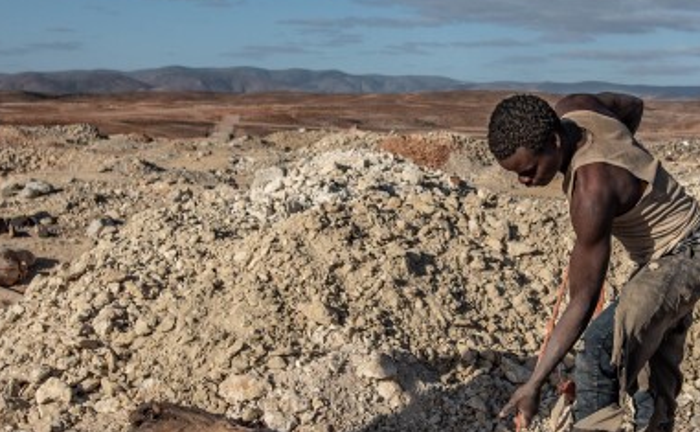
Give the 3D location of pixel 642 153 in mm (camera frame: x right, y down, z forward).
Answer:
(959, -207, 3455)

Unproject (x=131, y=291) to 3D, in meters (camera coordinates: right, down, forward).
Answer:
(-1.12, 0.40, 5.78)

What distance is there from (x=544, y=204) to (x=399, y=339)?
2.06 m

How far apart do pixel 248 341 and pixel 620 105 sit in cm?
220

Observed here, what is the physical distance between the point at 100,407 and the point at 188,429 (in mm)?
798

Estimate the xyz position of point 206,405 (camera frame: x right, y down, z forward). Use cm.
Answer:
(-64, 86, 497)

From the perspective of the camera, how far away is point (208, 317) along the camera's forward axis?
17.9 ft

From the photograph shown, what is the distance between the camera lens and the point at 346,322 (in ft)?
17.4

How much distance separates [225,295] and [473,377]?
1.35 metres

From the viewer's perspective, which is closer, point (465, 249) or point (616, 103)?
point (616, 103)

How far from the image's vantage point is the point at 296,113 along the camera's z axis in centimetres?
4065

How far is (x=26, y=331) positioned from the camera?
19.0ft

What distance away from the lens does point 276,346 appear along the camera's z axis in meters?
5.15

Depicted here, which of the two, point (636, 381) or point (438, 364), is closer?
point (636, 381)

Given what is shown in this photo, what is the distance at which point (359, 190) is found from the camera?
7.02 m

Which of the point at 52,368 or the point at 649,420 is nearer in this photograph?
the point at 649,420

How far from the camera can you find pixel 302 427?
4780 mm

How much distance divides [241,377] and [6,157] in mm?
14745

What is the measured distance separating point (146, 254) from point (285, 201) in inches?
42.5

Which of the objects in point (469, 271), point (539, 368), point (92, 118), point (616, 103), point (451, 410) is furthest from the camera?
point (92, 118)

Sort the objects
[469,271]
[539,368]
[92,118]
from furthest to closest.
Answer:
[92,118] > [469,271] > [539,368]

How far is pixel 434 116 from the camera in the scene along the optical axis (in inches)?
1778

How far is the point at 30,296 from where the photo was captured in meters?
6.26
